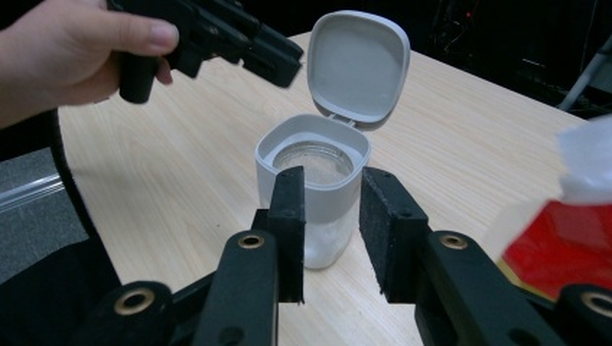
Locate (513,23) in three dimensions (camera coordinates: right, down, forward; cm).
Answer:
(100.6, -72.2, 150.8)

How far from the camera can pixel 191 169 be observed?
0.351m

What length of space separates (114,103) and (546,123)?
61.7cm

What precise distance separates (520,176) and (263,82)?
1.230 feet

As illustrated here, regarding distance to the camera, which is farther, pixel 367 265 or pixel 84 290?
pixel 84 290

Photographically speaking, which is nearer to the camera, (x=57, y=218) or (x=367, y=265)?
(x=367, y=265)

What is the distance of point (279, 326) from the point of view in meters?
0.234

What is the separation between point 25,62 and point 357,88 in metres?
0.219

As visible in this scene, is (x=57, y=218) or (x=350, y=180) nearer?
(x=350, y=180)

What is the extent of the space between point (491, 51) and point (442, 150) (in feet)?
5.300

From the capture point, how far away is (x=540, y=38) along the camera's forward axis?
166.3 cm

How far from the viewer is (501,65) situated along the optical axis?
5.146 feet

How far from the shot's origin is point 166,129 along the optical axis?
1.321 feet

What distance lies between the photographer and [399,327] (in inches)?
9.30

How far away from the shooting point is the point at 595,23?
55.41 inches

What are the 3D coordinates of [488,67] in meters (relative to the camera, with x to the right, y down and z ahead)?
(0.987, -0.570, 1.680)

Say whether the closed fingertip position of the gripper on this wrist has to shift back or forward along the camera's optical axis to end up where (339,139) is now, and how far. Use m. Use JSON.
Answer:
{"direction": "forward", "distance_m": 0.140}

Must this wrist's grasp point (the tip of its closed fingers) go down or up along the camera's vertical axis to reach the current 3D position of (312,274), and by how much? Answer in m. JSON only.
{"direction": "down", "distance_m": 0.080}

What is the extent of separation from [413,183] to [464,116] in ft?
0.584

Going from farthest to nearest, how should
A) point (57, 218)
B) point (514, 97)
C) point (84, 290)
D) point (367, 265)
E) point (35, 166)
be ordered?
point (35, 166), point (57, 218), point (514, 97), point (84, 290), point (367, 265)

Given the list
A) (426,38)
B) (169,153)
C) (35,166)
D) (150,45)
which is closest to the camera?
(150,45)

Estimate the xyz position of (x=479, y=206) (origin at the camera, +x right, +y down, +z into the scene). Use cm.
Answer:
(18.3, 3.6, 32.7)

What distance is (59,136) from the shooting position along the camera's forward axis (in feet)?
1.048

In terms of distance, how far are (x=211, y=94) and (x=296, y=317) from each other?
350 millimetres

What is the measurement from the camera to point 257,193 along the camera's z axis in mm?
329

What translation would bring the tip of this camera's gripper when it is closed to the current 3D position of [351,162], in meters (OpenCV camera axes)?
(0.027, -0.015, 0.130)

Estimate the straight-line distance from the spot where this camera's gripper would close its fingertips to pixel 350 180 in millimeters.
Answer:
92
